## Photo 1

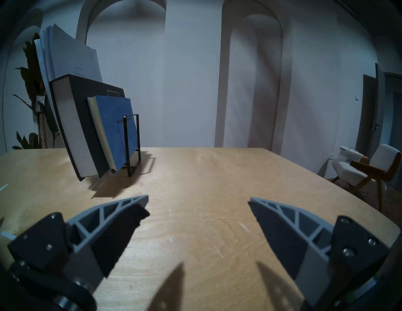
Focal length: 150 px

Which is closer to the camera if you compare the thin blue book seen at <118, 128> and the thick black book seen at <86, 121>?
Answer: thick black book
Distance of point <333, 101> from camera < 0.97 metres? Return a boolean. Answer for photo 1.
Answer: false
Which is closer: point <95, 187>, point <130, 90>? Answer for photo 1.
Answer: point <95, 187>
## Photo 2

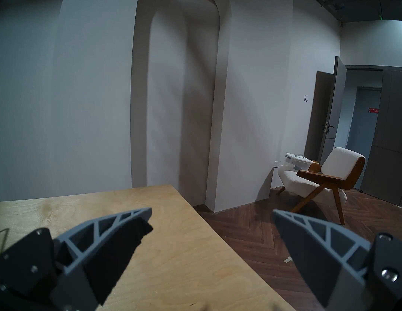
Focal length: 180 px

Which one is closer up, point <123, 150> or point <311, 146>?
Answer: point <123, 150>
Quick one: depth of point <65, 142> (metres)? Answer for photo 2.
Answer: 1.086
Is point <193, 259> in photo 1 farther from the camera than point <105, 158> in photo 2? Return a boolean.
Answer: false
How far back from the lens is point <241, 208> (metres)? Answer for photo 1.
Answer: 0.259
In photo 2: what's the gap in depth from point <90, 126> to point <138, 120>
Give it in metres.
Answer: 0.326
